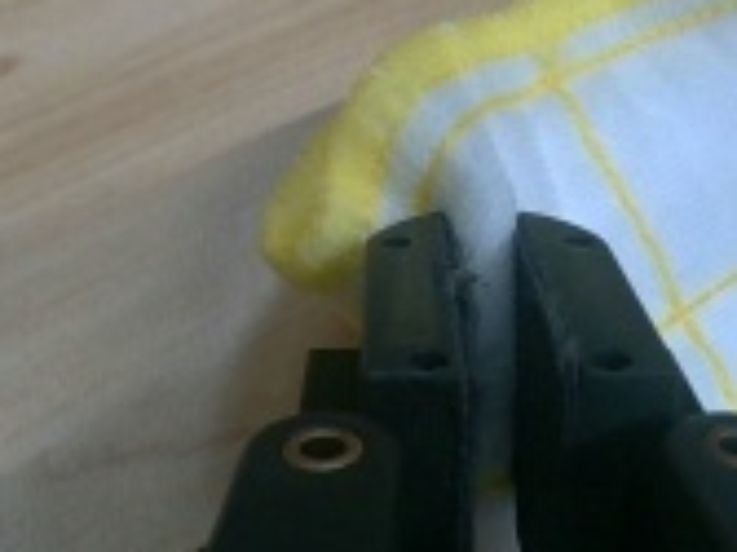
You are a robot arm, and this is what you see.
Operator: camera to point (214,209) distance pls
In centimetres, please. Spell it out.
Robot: Fourteen centimetres
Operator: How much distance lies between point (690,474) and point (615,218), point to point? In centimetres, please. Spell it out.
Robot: Five centimetres
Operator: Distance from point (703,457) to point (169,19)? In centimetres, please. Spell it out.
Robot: Eleven centimetres
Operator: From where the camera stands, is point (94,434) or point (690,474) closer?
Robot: Point (690,474)
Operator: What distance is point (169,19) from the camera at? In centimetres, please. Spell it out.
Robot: Fifteen centimetres
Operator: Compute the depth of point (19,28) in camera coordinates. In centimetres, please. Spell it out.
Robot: Fourteen centimetres
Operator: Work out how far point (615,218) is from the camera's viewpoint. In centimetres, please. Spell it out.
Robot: Twelve centimetres
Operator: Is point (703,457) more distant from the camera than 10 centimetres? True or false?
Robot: False
